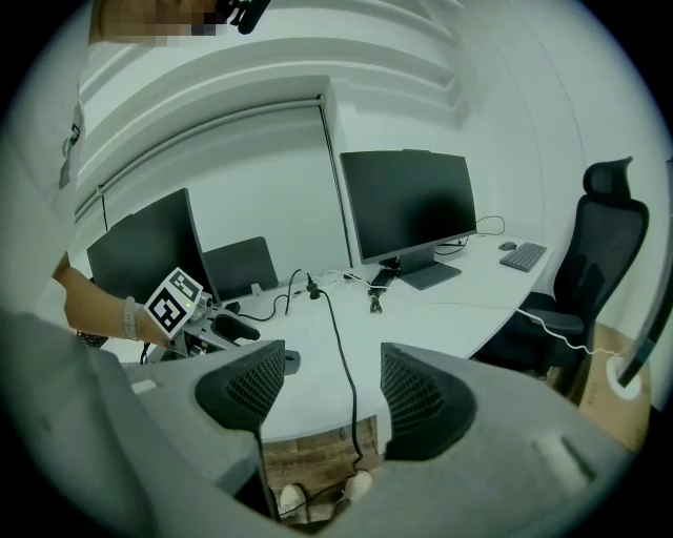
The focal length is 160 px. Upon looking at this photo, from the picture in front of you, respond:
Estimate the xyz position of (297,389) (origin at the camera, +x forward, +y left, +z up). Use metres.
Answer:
(0.248, 0.069, -0.232)

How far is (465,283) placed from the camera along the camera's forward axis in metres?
0.442

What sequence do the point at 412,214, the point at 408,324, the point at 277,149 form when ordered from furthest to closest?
the point at 277,149
the point at 412,214
the point at 408,324

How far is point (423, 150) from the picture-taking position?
16.91 inches

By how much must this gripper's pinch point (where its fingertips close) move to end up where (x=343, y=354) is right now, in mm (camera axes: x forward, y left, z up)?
(200, -26, -135)

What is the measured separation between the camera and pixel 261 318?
48.5 centimetres

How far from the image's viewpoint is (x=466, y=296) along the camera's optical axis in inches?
15.01

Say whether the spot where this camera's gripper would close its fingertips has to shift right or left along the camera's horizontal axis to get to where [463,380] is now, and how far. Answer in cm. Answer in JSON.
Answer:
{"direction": "right", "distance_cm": 4.9}

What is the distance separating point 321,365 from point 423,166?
0.639 meters

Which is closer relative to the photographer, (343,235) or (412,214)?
(412,214)

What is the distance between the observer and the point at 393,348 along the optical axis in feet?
0.266

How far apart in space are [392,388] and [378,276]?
51.1 cm

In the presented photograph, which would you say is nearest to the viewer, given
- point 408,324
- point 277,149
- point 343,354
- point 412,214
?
point 343,354

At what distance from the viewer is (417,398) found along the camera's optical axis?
0.054 m

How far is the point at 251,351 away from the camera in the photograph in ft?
0.227

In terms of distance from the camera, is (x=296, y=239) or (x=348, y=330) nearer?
(x=348, y=330)

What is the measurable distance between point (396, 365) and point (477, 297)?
0.481m

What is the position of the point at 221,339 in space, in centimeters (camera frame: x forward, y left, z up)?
(20.8, 17.9, -11.9)

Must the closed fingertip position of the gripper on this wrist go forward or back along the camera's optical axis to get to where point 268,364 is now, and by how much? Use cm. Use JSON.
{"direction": "back", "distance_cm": 3.2}

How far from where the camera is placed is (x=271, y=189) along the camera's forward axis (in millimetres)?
814

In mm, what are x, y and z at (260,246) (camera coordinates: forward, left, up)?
(622, 307, 78)

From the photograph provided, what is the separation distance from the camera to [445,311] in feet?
1.169

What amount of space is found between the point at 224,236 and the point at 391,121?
1.164m

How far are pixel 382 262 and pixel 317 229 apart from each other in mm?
432

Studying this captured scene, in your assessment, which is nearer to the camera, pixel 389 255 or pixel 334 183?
pixel 389 255

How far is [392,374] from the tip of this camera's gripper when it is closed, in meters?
0.051

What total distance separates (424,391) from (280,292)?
0.660 m
